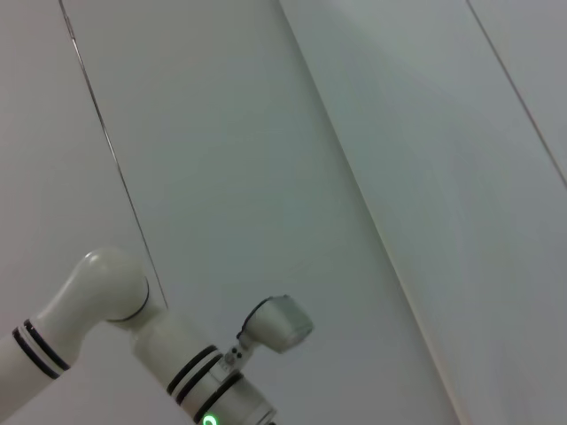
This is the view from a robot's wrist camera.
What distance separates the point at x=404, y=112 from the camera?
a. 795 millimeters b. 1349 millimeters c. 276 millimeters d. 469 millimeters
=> a. 795 millimeters
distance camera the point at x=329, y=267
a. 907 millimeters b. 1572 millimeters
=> a. 907 millimeters
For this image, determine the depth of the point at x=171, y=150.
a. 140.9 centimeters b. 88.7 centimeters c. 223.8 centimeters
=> b. 88.7 centimeters
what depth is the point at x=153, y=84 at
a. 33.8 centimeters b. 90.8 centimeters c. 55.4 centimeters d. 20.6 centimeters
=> b. 90.8 centimeters
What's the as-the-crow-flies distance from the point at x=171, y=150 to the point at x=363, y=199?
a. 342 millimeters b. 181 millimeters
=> a. 342 millimeters
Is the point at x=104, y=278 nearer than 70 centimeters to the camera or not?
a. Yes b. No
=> a. Yes
